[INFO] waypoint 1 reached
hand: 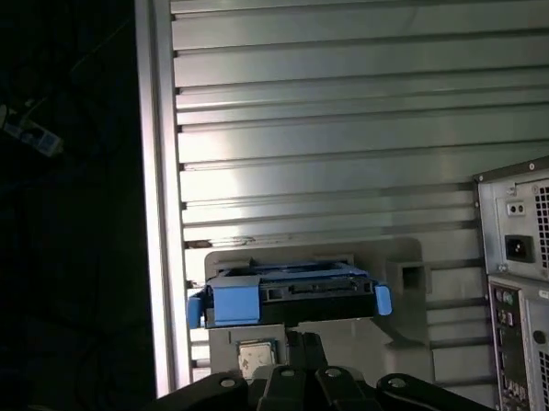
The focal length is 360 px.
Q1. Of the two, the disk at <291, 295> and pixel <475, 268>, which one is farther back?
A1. pixel <475, 268>

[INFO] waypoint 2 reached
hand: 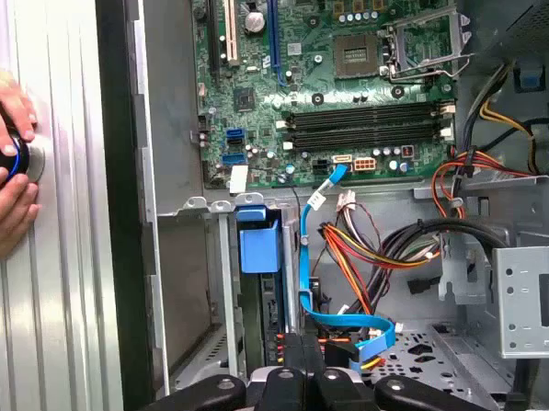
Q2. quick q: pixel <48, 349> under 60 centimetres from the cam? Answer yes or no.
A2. yes

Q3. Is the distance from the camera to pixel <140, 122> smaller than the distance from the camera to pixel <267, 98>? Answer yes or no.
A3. yes

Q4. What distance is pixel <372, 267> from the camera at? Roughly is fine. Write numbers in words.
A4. thirty-one centimetres

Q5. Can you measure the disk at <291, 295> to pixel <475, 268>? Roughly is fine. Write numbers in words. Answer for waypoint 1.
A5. twenty-five centimetres

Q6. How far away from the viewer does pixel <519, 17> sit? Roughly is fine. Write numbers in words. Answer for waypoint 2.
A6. twenty-four centimetres

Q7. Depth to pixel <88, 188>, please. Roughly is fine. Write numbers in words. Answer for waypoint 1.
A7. one hundred nineteen centimetres

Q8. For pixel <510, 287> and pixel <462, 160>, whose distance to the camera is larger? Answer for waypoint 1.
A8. pixel <462, 160>

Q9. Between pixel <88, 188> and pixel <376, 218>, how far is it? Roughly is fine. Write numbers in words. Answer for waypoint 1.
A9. one hundred nine centimetres

